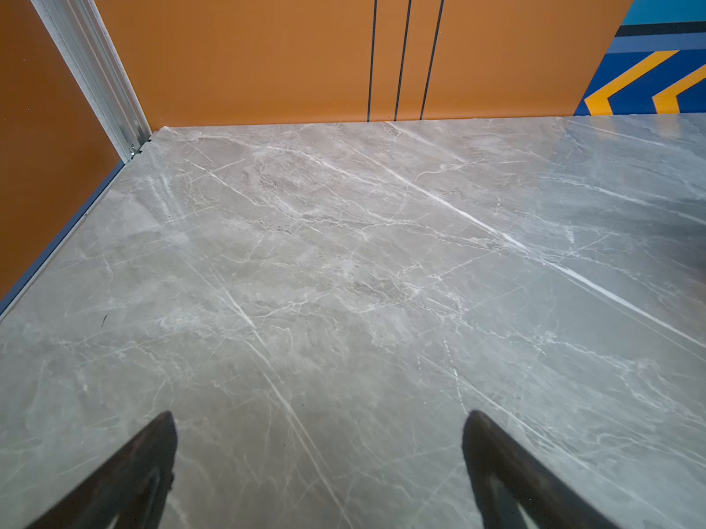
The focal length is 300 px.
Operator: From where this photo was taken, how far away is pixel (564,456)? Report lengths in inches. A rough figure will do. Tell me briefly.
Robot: The estimated depth of pixel (564,456) from the camera is 6 inches.
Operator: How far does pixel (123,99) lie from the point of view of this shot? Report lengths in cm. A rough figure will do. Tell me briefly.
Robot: The distance from the camera to pixel (123,99) is 38 centimetres.
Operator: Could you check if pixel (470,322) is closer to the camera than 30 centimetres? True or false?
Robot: True
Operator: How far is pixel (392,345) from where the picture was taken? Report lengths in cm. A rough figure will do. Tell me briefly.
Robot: Pixel (392,345) sits 20 centimetres from the camera.
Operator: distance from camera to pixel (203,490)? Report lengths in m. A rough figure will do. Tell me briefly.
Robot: The camera is separated from pixel (203,490) by 0.14 metres.
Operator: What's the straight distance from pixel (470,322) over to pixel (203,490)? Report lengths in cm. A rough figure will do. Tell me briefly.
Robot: The estimated distance from pixel (203,490) to pixel (470,322) is 18 centimetres.
